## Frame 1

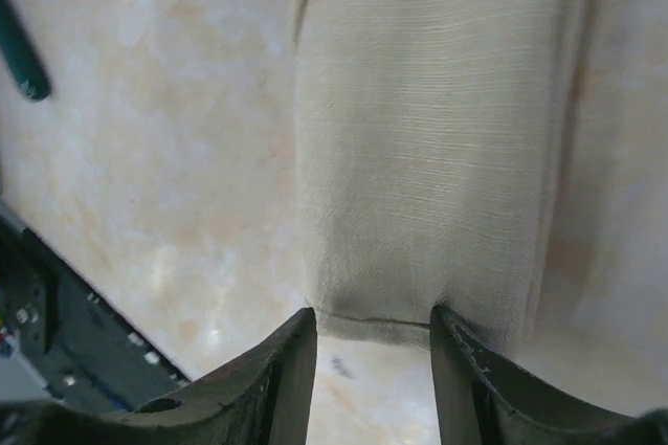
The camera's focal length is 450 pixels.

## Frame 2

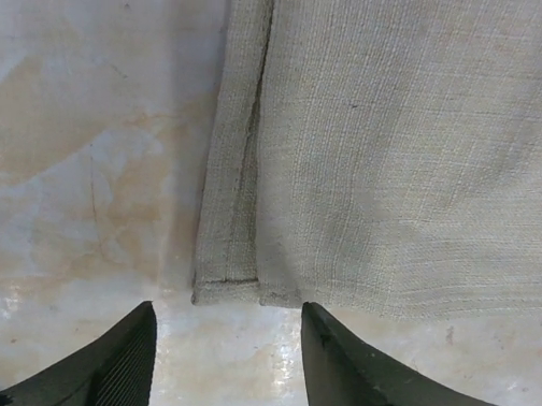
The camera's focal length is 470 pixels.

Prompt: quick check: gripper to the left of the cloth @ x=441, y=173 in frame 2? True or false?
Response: True

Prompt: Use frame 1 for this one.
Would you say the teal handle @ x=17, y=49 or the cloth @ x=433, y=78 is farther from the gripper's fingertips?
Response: The teal handle

